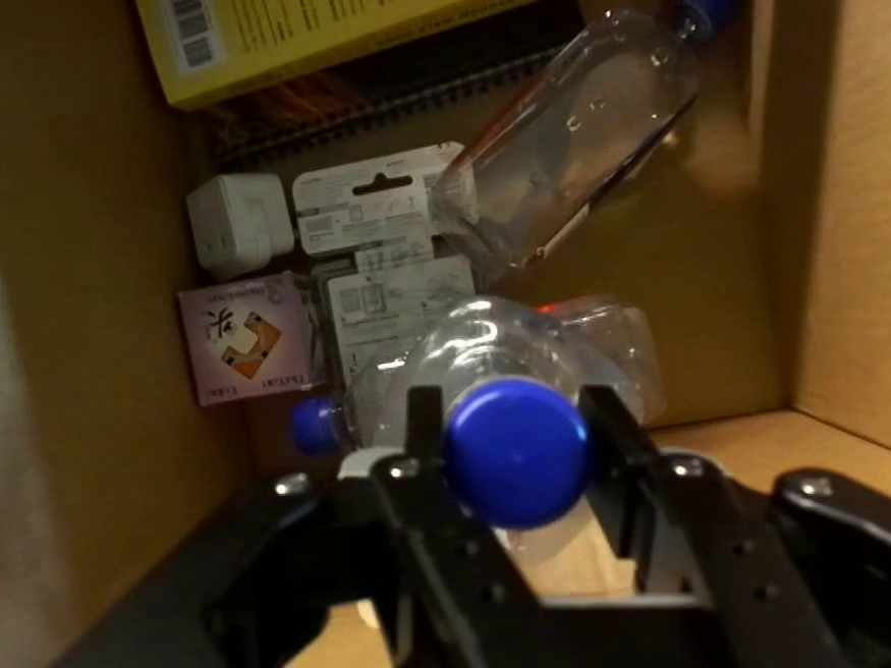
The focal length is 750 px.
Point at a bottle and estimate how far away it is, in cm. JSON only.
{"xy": [580, 128], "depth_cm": 38.1}
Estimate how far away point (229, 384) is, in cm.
38.7
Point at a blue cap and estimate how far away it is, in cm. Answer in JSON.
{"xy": [517, 459], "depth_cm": 14.6}
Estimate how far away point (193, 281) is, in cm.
42.2
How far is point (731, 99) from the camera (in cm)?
39.3
